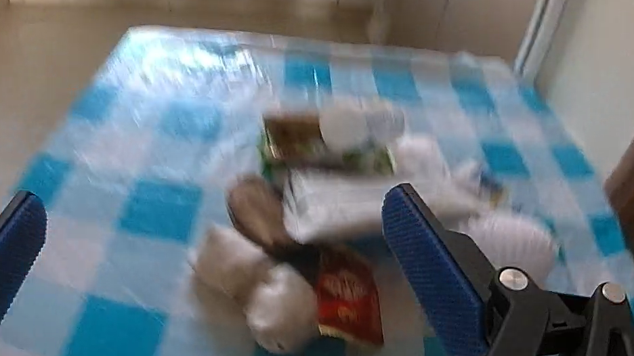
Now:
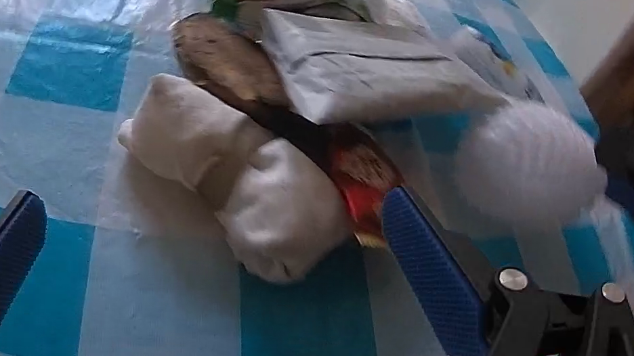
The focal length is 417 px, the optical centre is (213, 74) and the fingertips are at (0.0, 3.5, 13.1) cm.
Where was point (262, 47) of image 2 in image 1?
[283, 198]
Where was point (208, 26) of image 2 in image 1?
[252, 186]
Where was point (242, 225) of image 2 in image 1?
[254, 317]
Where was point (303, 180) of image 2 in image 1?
[293, 292]
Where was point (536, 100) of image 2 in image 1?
[511, 212]
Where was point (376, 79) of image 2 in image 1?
[354, 213]
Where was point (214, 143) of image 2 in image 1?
[242, 270]
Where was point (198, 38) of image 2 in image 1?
[242, 196]
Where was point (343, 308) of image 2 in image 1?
out of view
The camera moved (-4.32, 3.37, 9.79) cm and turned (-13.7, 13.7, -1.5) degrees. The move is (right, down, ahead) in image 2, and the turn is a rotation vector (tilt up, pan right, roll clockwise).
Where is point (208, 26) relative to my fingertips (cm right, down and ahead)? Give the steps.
In image 1: (252, 186)
Lens distortion: small
Corrected for the turn = (252, 186) rotated by (13.7, -13.7, 1.5) degrees = (150, 83)
Parallax in x = 150 - 208 = -58 px
Pixels from centre = 150 - 213 = -63 px
Depth = (focal length * move right - pixels from centre * move ahead) / parallax = (417 * (-4.32) - (-63) * 9.79) / (-58) = (-1801.44 - (-616.77)) / (-58) = -1184.67 / (-58) = 20.4 cm
Right of the camera = (x - centre x) * depth / focal length = (208 - 213) * 20.4 / 417 = -0.2 cm
Down from the camera = (y - centre y) * depth / focal length = (26 - 74) * 20.4 / 417 = -2.3 cm
From the fingertips = (right, down, depth) - fingertips = (-0.2, -2.3, 20.4) - (0.0, 3.5, 13.1) = (-0.2, -5.8, 7.3) cm
Between the fingers? no
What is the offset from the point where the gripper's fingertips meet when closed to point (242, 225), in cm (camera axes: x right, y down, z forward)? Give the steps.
In image 1: (254, 317)
Lens distortion: large, but it has little effect on this depth
Corrected for the turn = (254, 317) rotated by (13.7, -13.7, 1.5) degrees = (150, 198)
Parallax in x = 150 - 242 = -92 px
Pixels from centre = 150 - 213 = -63 px
Depth = (focal length * move right - pixels from centre * move ahead) / parallax = (417 * (-4.32) - (-63) * 9.79) / (-92) = (-1801.44 - (-616.77)) / (-92) = -1184.67 / (-92) = 12.9 cm
Right of the camera ≈ 1.0 cm
Down from the camera ≈ 4.9 cm
From the fingertips = (right, down, depth) - fingertips = (1.0, 4.9, 12.9) - (0.0, 3.5, 13.1) = (1.0, 1.4, -0.2) cm
Between the fingers? maybe
